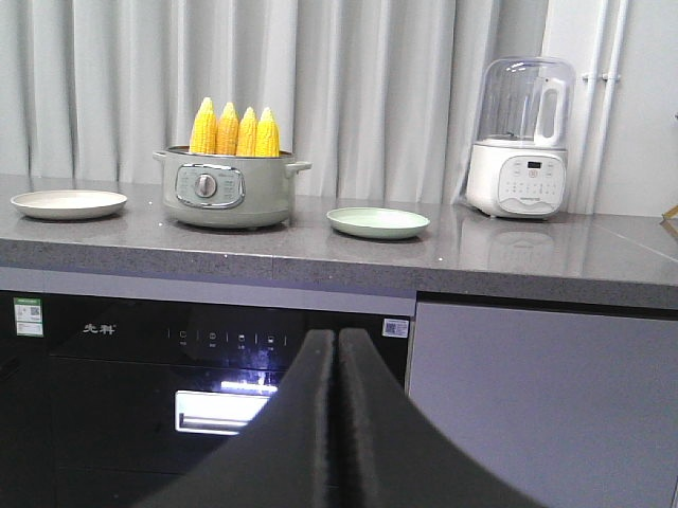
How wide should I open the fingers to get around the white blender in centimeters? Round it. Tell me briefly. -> Best guess: 20 cm.
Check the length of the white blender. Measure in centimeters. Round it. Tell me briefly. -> Approximately 35 cm.
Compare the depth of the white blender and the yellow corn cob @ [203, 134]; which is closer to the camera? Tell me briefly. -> The yellow corn cob sits closer.
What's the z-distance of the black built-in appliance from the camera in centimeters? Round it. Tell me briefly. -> I'd estimate 89 cm.
